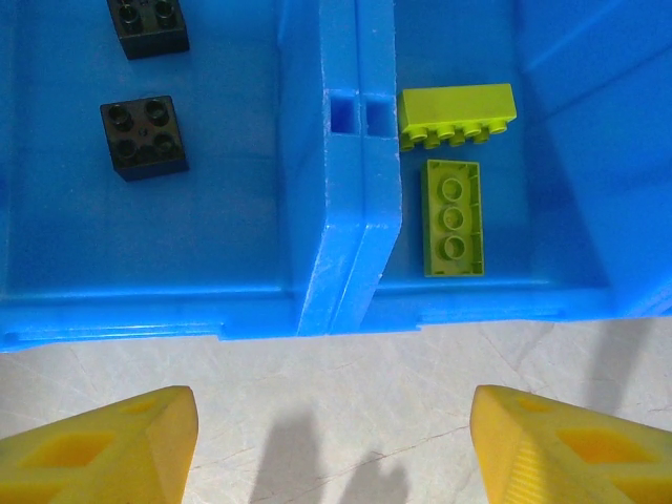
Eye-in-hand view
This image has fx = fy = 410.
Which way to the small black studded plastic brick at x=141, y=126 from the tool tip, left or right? Confirmed: left.
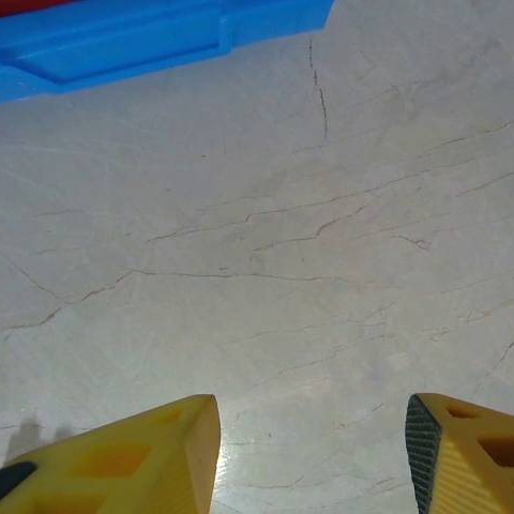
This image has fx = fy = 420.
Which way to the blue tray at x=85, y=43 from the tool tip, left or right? Confirmed: left.
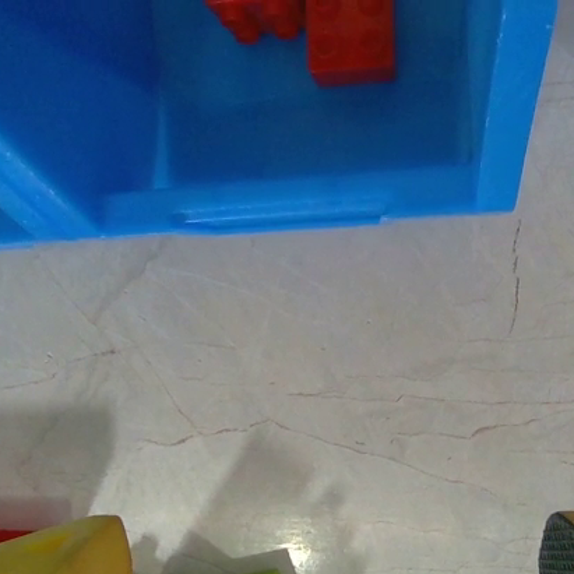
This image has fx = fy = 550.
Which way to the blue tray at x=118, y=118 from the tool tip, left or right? Confirmed: left.
